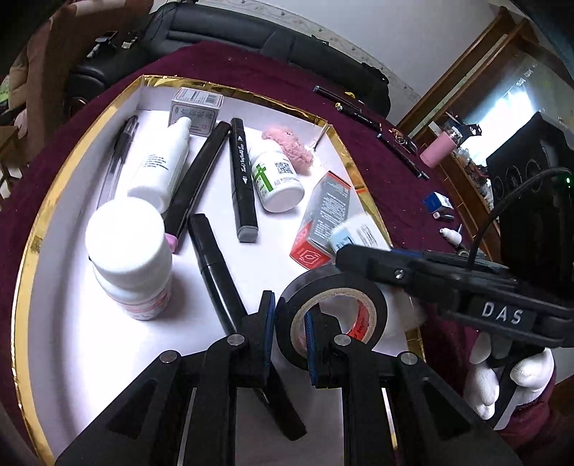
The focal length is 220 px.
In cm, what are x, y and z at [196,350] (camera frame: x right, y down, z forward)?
(-4.8, 5.7, 9.9)

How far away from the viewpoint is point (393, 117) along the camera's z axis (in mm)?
1592

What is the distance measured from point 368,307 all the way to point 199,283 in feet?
0.309

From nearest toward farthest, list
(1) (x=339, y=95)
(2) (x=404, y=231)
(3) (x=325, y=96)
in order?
1. (2) (x=404, y=231)
2. (3) (x=325, y=96)
3. (1) (x=339, y=95)

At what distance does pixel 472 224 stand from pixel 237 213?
124.7 centimetres

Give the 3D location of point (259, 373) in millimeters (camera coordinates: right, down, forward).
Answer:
(-10, 44, 65)

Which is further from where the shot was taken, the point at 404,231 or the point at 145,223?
the point at 404,231

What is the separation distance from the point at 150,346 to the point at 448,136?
0.832 m

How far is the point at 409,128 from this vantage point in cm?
142.2

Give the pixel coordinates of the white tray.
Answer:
[90,341]

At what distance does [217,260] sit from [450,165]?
143.7cm

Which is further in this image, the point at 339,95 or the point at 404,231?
the point at 339,95

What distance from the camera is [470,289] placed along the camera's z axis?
0.204ft

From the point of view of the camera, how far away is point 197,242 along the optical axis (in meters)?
0.120

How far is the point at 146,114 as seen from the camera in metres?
0.161

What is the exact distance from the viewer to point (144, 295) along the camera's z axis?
66 mm

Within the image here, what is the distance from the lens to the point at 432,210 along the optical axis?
37.9 cm

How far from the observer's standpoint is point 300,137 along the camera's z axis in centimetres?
24.8
